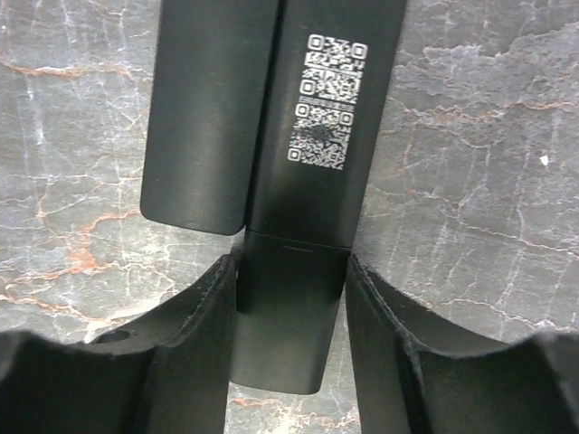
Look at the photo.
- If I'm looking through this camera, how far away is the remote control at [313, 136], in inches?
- 5.2 in.
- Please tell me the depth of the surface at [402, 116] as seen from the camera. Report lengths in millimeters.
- 141 mm.
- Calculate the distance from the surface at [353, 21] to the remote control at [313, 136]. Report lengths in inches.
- 1.5 in.
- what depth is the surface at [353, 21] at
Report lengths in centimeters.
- 12.4 cm.
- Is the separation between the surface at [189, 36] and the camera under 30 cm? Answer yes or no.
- Yes.
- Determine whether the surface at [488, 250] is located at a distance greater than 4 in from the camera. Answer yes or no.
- Yes.
